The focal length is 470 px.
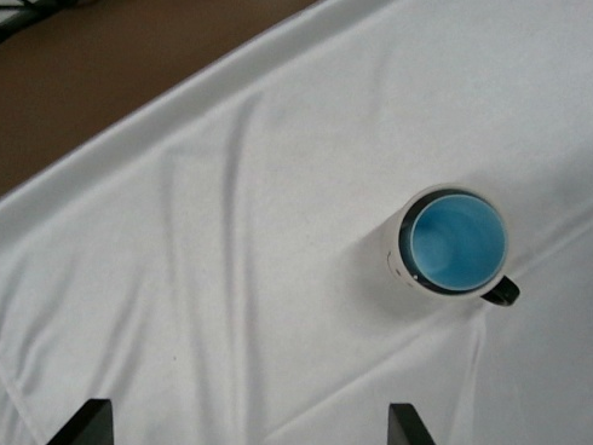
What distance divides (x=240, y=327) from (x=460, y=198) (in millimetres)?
233

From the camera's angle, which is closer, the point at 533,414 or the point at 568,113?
the point at 533,414

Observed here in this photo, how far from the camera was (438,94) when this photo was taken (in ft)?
1.560

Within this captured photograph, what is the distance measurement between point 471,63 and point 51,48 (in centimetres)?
42.7

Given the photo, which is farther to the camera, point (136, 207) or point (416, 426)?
point (136, 207)

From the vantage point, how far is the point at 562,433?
440 mm

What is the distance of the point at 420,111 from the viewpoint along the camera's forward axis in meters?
0.474

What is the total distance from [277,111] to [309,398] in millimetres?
283

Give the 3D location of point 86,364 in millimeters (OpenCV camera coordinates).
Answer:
(-207, 140, 448)

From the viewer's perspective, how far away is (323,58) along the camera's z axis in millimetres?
479

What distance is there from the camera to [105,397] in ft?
1.458

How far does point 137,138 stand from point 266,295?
203 mm

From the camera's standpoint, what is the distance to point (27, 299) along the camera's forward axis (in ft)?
1.489

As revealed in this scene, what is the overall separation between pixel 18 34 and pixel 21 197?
0.173 meters

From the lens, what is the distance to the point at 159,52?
48.1 cm

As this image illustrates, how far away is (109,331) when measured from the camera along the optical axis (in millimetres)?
451

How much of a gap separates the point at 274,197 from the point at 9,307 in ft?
0.942

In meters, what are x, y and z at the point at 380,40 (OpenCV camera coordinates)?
(0.084, -0.182, 0.481)

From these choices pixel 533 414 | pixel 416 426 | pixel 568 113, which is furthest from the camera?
pixel 568 113

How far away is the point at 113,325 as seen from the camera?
45.1 centimetres

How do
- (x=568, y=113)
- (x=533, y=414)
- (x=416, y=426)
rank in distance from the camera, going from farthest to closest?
1. (x=568, y=113)
2. (x=533, y=414)
3. (x=416, y=426)

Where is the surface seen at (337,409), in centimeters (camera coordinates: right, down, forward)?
(3.9, 18.0, 44.3)

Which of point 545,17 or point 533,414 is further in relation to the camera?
point 545,17
